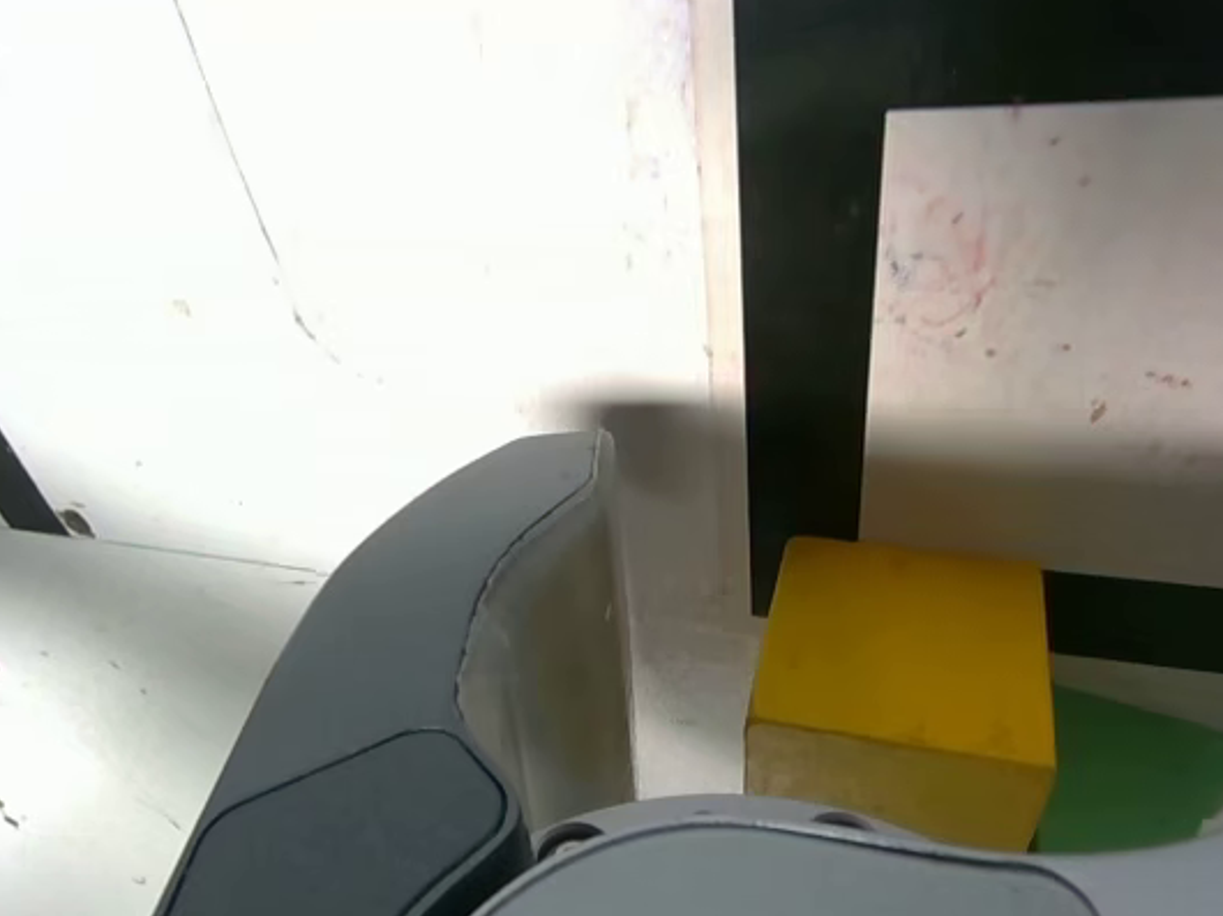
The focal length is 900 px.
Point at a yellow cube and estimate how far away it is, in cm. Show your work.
Pixel: (901, 702)
Edge pixels: (758, 673), (1051, 712)
Apparent size = sqrt((1051 - 758)^2 + (712 - 673)^2) = 296 px
True size ≈ 4.0 cm
Depth = focal length * true size / apparent size = 900 * 4.0 / 296 = 12.2 cm
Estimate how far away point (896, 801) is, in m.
0.127
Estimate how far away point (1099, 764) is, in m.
0.155
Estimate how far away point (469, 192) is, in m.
0.131
